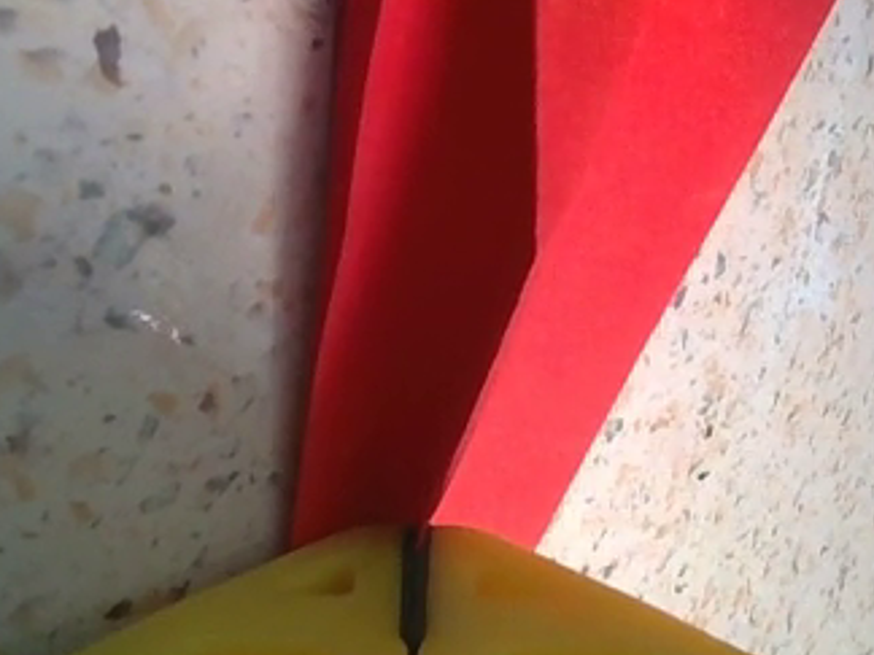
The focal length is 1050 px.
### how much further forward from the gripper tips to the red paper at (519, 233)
0.01 m

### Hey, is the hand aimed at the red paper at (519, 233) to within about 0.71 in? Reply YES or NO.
NO

